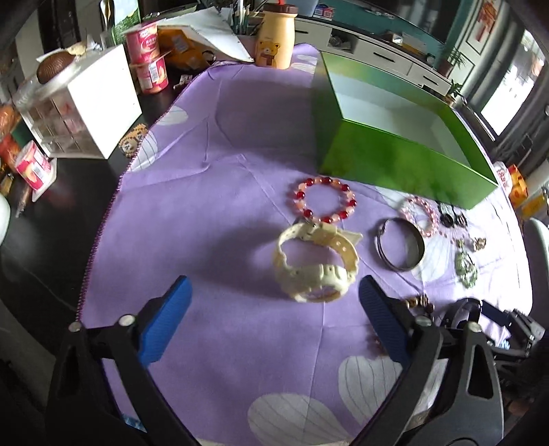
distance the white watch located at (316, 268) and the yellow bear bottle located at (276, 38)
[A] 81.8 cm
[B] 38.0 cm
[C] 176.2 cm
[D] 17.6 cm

B

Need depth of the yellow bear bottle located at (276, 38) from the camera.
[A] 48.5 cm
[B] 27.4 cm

B

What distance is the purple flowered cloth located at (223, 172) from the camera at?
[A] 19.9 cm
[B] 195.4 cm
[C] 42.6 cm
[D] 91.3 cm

A

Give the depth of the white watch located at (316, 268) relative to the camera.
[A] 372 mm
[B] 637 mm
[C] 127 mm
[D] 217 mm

C

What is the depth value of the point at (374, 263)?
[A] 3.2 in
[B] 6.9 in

B

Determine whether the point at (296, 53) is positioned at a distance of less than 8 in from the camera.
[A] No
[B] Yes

A

